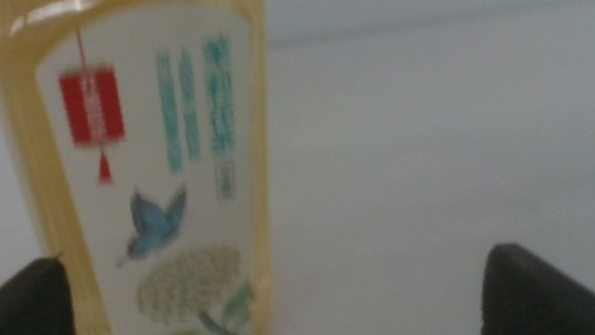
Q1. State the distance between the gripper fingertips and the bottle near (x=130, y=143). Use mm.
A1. 57

